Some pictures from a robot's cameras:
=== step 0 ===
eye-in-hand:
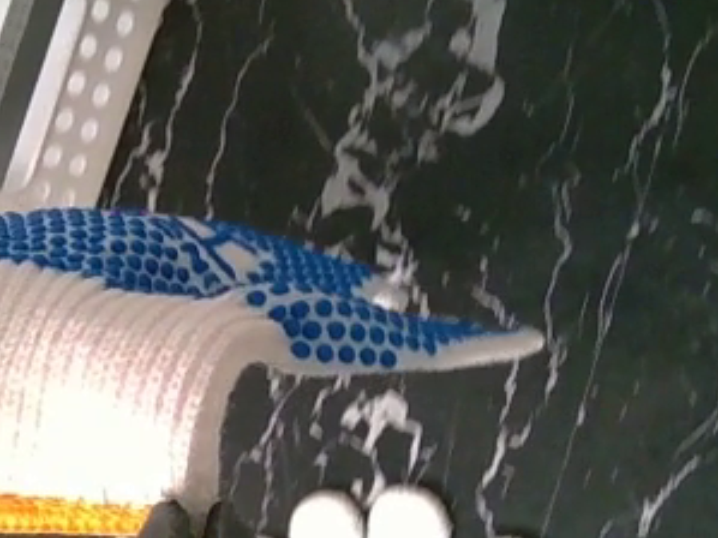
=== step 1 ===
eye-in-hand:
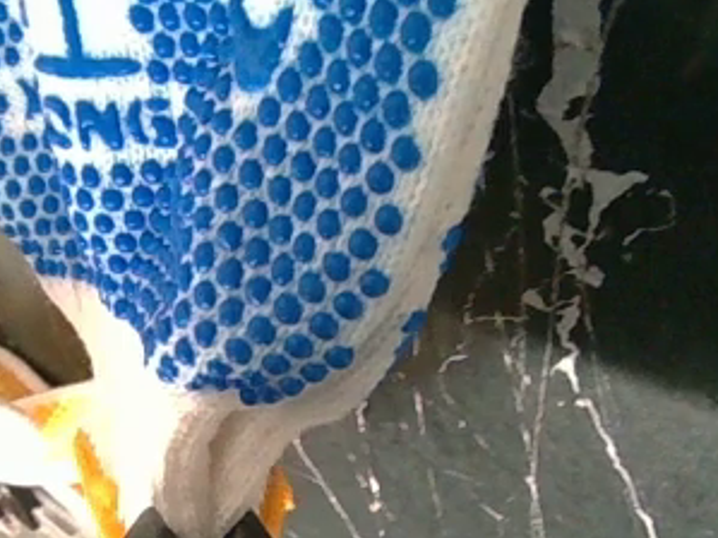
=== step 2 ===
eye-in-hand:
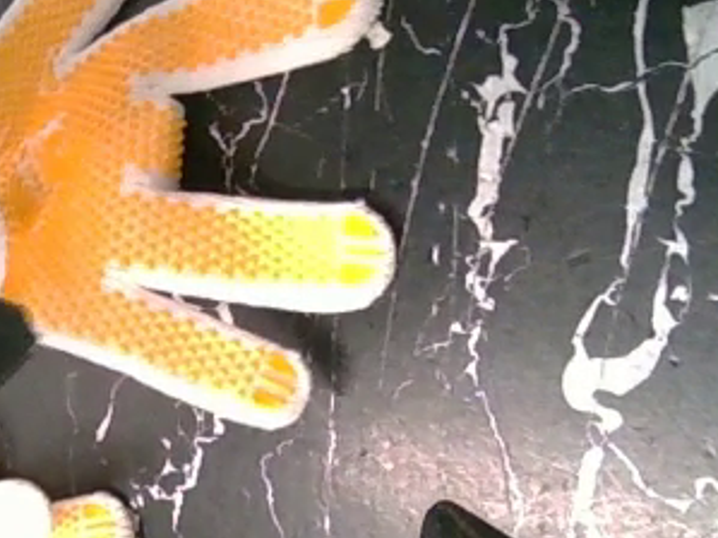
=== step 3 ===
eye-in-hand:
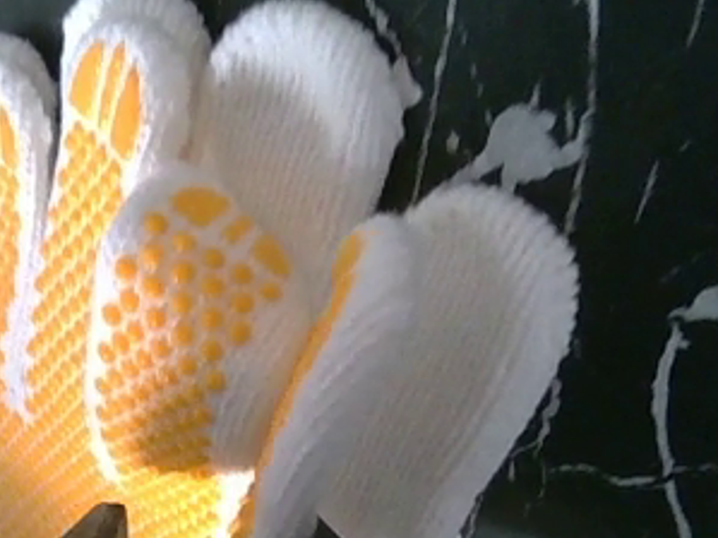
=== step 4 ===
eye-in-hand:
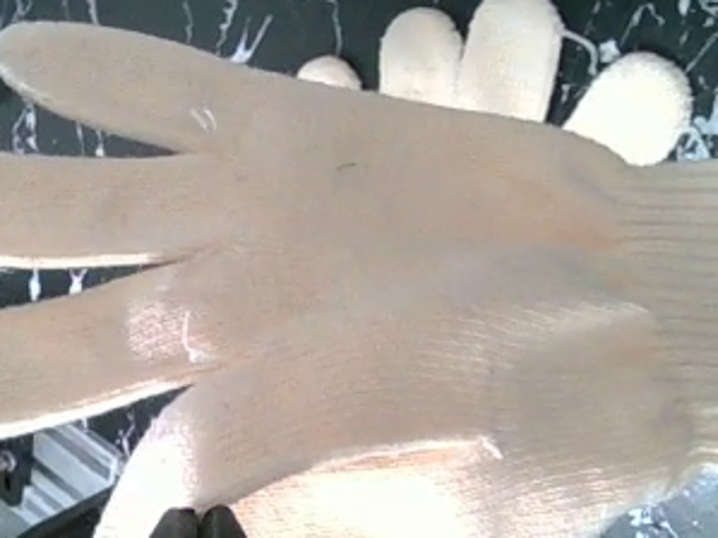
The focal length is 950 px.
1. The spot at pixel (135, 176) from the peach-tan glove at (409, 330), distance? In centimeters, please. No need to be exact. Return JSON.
{"estimate_cm": 6}
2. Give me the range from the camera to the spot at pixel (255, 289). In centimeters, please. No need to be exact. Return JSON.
{"estimate_cm": 19}
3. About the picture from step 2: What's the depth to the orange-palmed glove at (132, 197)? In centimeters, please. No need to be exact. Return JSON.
{"estimate_cm": 28}
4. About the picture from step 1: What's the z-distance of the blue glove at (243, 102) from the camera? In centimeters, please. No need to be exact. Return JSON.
{"estimate_cm": 11}
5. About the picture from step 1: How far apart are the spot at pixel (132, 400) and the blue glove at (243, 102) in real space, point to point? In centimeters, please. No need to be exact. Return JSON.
{"estimate_cm": 5}
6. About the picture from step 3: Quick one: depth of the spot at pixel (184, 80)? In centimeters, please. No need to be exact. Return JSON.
{"estimate_cm": 13}
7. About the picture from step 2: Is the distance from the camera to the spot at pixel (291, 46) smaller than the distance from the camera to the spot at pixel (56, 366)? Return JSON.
{"estimate": true}
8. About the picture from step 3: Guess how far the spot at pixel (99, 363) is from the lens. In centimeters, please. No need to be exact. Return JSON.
{"estimate_cm": 14}
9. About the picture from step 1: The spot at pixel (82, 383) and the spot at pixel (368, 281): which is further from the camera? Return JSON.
{"estimate": "spot at pixel (82, 383)"}
